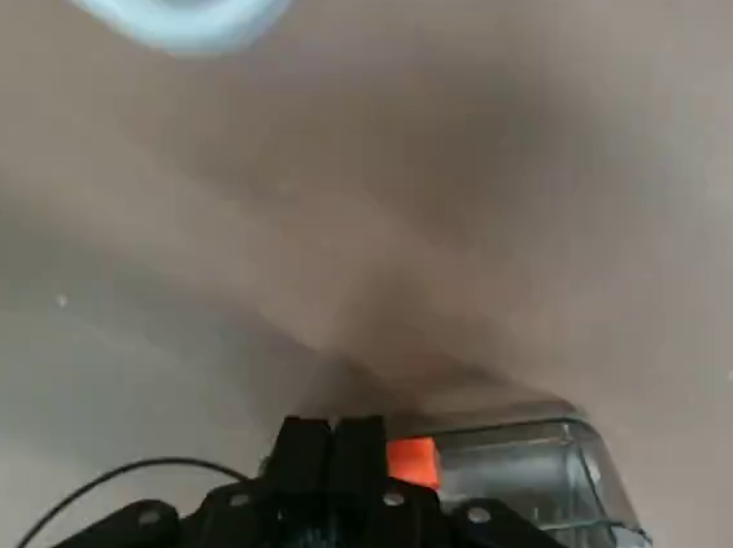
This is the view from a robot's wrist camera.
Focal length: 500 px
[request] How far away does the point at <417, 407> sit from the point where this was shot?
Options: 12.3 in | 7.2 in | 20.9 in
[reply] 7.2 in
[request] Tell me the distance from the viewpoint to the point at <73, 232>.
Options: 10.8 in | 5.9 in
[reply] 5.9 in
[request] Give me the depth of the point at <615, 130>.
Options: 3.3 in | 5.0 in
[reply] 5.0 in
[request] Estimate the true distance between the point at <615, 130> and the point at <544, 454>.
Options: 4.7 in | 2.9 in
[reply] 4.7 in
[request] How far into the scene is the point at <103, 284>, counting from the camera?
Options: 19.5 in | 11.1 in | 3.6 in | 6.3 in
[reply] 6.3 in
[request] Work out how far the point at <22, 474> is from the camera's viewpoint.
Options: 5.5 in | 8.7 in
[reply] 8.7 in
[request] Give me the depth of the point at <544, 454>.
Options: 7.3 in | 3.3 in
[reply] 7.3 in
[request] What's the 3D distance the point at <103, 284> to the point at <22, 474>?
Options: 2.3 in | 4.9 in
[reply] 4.9 in
